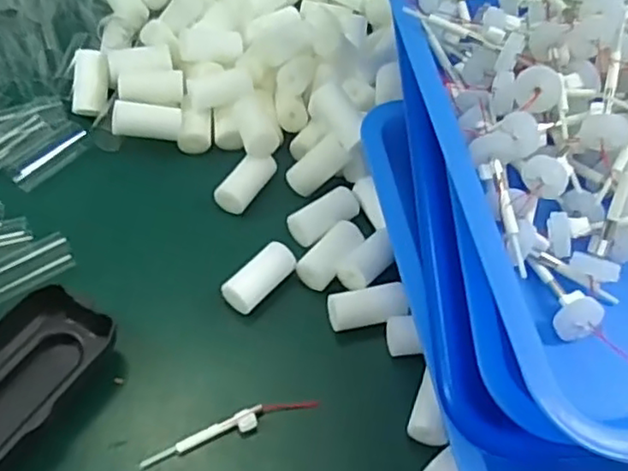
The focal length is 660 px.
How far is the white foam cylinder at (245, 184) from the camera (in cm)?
40.5
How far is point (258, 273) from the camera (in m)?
0.353
